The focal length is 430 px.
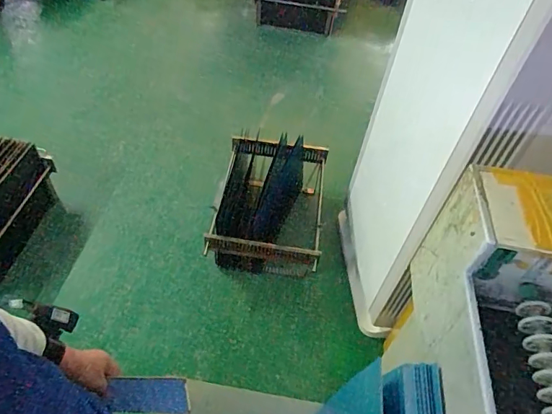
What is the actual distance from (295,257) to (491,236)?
1.298 meters

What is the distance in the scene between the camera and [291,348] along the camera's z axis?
1.615 meters

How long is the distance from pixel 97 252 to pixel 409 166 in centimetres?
138.3

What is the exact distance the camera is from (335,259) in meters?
1.962

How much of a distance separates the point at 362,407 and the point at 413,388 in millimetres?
333

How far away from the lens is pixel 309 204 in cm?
210.9

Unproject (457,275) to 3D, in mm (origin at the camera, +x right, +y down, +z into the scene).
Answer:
(254, 96, 612)

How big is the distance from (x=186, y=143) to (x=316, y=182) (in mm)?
860

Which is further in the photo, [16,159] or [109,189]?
[109,189]

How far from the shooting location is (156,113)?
273.0 centimetres

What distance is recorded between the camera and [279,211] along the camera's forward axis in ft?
6.706

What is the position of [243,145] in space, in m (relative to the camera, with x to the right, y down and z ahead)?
(-0.158, -0.298, 2.083)

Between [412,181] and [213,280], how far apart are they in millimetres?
927

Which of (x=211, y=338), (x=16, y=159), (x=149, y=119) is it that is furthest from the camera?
(x=149, y=119)

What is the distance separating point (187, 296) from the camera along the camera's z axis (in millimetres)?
1730

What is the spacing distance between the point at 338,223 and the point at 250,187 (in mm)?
454

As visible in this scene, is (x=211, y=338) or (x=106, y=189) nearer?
(x=211, y=338)

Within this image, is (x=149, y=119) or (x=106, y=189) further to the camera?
(x=149, y=119)

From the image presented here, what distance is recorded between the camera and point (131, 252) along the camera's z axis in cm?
186.0

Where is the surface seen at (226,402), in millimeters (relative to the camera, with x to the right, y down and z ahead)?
(-109, 427, 943)

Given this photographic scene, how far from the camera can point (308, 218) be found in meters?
2.065

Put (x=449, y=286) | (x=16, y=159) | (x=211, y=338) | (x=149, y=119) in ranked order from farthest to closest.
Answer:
1. (x=149, y=119)
2. (x=16, y=159)
3. (x=211, y=338)
4. (x=449, y=286)

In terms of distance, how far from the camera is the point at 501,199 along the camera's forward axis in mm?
593
